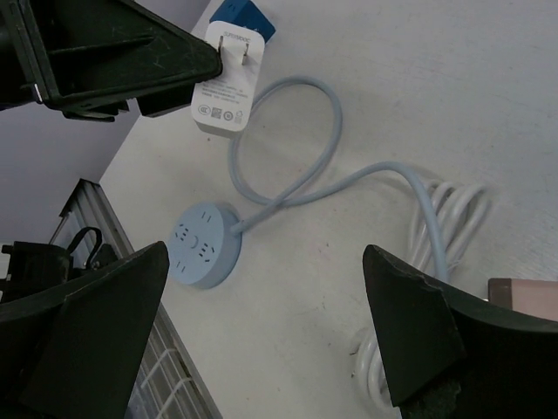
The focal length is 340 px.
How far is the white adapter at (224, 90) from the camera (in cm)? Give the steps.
Real span ≈ 5.6 cm
Opposite edges: (215, 134), (238, 26)
Apparent span = √((238 - 215)² + (134 - 26)²) = 110 px
Depth = focal length · real span / apparent span = 340 · 5.6 / 110 = 17.3 cm
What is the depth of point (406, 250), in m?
0.28
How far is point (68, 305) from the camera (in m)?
0.08
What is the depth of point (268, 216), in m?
0.39
